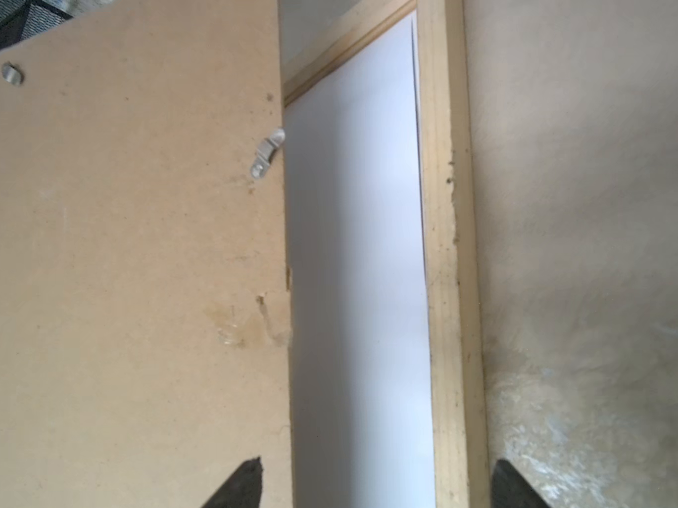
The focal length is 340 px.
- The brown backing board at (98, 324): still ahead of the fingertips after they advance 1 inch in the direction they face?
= yep
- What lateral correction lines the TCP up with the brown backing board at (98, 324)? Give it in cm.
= 14 to the left
